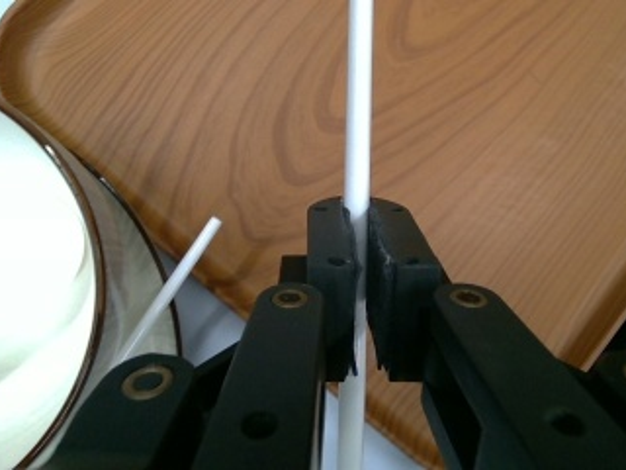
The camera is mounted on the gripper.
<question>What distance is the wooden tray @ column 538, row 147 from the camera at? (in millimetres) Roughly is fine.</question>
<answer>183</answer>
<question>What distance is pixel column 145, row 22 from the camera at? (in millimetres) Roughly is fine.</question>
<answer>179</answer>
<question>What distance is the bowl @ column 0, row 294 from the camera at? (in millimetres) Roughly is fine.</question>
<answer>167</answer>
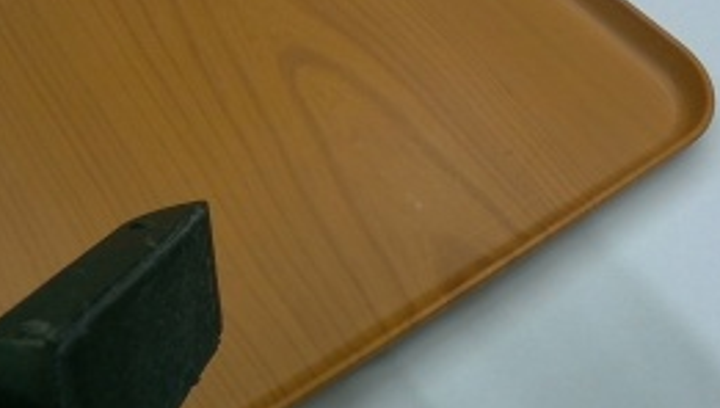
<question>What distance is the tray @ column 624, row 169 from the camera at? (in millimetres) Roughly is fine.</question>
<answer>194</answer>
<question>What distance is pixel column 343, row 307 from the camera at? (in millimetres) Roughly is fine.</question>
<answer>172</answer>
<question>What distance is pixel column 26, row 108 from the camera at? (in millimetres) Roughly is fine.</question>
<answer>215</answer>
